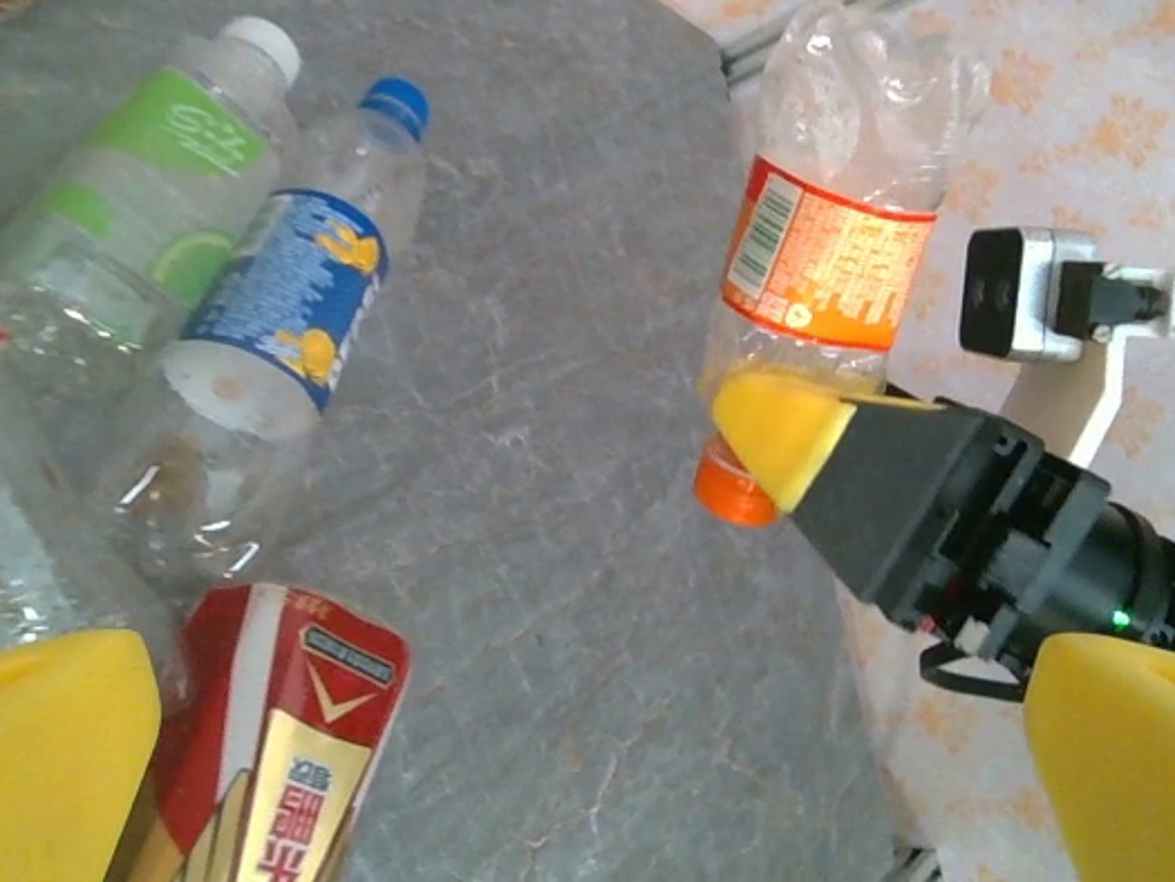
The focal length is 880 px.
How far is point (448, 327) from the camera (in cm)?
44.4
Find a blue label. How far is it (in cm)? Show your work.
Pixel: (287, 301)
Edge pixels: (236, 255), (357, 318)
Size in pixels = sqrt((357 - 236)^2 + (318 - 255)^2) = 136 px
Physical size: about 4.7 cm
Distance from the camera = focal length * physical size / size in pixels = 880 * 4.7 / 136 = 30.4 cm
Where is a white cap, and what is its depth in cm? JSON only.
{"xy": [267, 36], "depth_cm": 34.6}
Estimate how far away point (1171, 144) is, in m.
0.65
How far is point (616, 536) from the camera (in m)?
0.50
